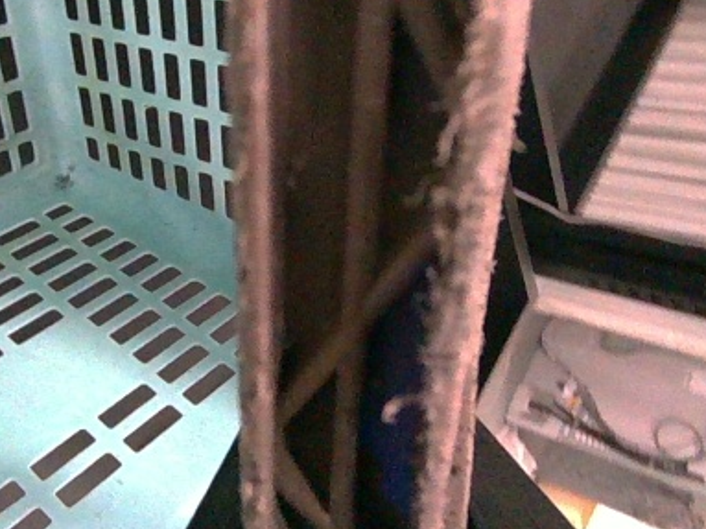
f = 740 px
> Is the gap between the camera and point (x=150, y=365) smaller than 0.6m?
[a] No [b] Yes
[b]
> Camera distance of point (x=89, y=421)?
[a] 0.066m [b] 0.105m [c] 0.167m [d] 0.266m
[d]
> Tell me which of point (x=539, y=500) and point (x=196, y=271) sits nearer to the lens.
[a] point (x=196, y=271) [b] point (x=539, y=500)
[b]
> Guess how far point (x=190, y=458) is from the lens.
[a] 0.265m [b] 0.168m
[a]
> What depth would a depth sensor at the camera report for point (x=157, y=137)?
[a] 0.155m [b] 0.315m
[b]
